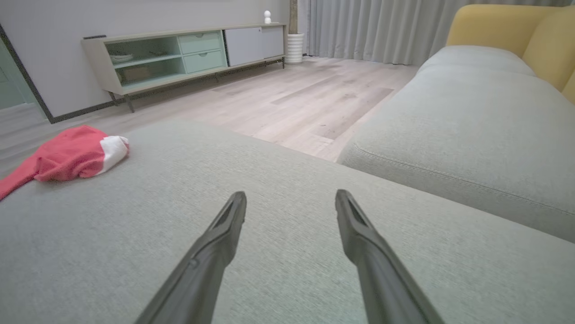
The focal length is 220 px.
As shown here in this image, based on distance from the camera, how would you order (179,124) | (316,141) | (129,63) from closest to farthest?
(179,124)
(316,141)
(129,63)

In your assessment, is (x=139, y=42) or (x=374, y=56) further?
(x=374, y=56)

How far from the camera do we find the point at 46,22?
4.397 feet

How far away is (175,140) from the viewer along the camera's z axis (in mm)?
431

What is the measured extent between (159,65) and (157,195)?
2.178 meters

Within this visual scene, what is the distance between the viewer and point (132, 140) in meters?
0.435

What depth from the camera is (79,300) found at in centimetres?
17.8

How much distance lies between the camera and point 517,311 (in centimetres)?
15.9

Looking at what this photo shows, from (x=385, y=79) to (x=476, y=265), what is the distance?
8.066 feet

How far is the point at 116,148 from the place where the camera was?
0.347 metres

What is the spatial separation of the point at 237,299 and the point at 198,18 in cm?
266.8

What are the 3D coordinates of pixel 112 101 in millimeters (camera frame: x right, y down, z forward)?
(-1462, -656, 1811)

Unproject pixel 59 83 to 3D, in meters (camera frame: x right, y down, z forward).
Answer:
(-1.640, -0.699, 1.508)

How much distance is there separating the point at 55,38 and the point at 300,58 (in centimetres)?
248.8

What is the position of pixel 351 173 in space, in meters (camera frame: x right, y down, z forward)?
(0.095, -0.010, 0.332)

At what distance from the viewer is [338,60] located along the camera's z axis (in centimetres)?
317.8

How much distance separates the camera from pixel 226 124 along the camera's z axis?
142.0 centimetres

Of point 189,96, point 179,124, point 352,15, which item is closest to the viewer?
point 179,124

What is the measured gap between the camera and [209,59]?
1.974m

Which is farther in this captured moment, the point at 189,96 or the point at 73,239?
the point at 189,96

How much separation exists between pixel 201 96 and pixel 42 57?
41.57 inches

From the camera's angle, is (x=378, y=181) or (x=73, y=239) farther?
(x=378, y=181)

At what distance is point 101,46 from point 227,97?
2.863 feet
